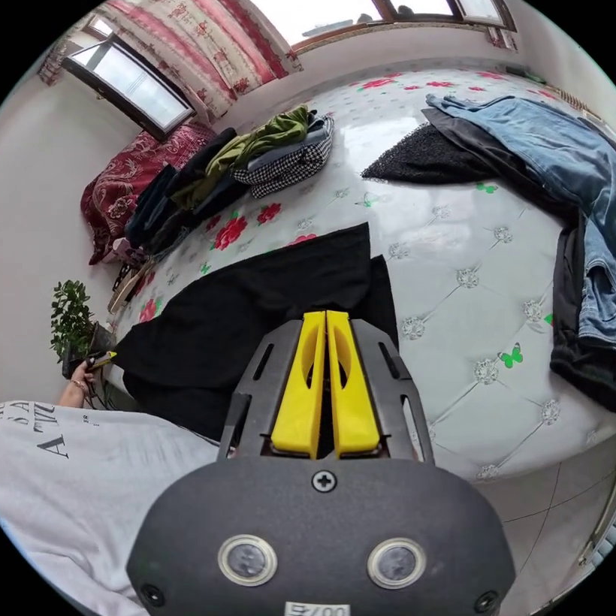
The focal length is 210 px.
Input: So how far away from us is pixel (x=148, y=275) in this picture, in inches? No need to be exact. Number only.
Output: 37
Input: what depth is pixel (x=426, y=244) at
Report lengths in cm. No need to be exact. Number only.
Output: 30
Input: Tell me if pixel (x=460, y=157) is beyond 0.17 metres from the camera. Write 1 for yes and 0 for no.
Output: 1
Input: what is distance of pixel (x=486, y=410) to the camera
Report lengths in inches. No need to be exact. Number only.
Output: 7
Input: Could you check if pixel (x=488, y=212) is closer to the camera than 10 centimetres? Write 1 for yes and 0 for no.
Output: 0
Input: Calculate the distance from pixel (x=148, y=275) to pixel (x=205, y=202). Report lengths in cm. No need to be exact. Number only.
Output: 57
